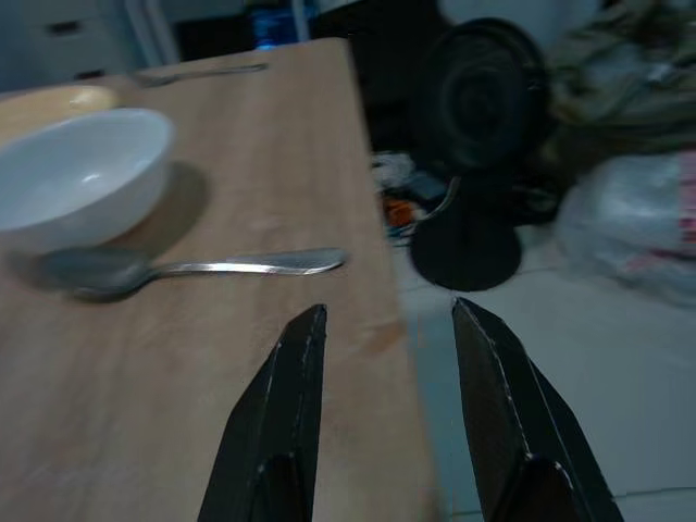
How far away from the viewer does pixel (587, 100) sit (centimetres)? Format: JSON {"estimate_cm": 100.8}
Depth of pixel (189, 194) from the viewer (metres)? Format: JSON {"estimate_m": 0.369}
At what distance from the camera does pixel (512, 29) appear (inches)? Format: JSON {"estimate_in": 34.2}
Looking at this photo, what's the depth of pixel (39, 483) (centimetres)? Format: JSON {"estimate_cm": 21.2}
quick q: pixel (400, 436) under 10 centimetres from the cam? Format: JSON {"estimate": false}
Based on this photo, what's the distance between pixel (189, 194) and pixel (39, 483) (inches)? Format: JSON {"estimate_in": 8.9}
